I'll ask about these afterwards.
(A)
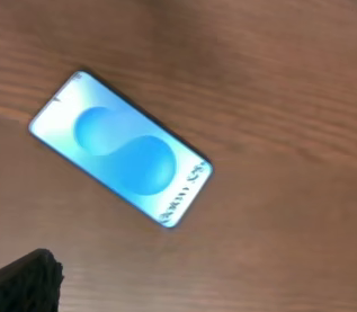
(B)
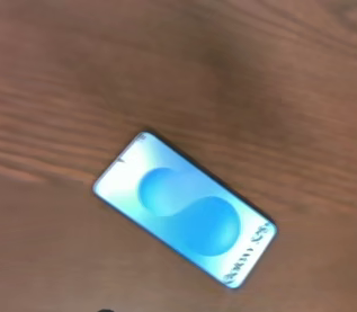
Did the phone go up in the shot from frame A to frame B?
No
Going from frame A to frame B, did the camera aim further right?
No
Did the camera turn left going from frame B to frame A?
No
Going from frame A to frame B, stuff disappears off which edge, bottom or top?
Bottom
